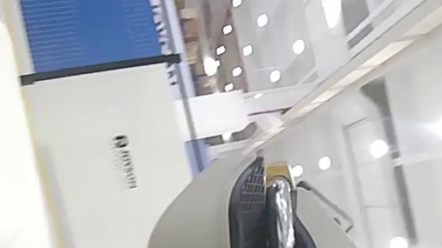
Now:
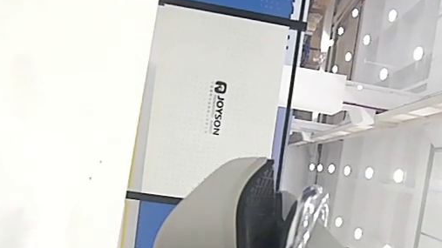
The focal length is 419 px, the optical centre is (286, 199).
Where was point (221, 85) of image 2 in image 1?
[121, 139]
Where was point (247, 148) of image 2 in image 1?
[170, 188]
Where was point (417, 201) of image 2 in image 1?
[349, 179]
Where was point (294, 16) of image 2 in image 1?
[167, 51]
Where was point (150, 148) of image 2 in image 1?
[75, 224]
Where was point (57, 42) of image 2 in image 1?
out of view
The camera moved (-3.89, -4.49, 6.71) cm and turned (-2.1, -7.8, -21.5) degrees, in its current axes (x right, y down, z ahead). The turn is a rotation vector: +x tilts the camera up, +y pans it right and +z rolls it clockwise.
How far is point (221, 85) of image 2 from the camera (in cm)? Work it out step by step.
Same point in image 1: (121, 139)
Lens distortion: small
Without the rotation = (121, 139) rotated by (2.1, 7.8, 21.5) degrees = (216, 82)
Disparity in x = 216 − 221 = -5 px, too small to triangulate
Depth by eye ≈ 305.2 cm
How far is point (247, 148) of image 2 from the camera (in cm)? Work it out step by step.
Same point in image 1: (170, 188)
Lens distortion: small
Without the rotation = (170, 188) rotated by (2.1, 7.8, 21.5) degrees = (242, 143)
Disparity in x = 242 − 247 = -5 px, too small to triangulate
Depth by eye ≈ 311.5 cm
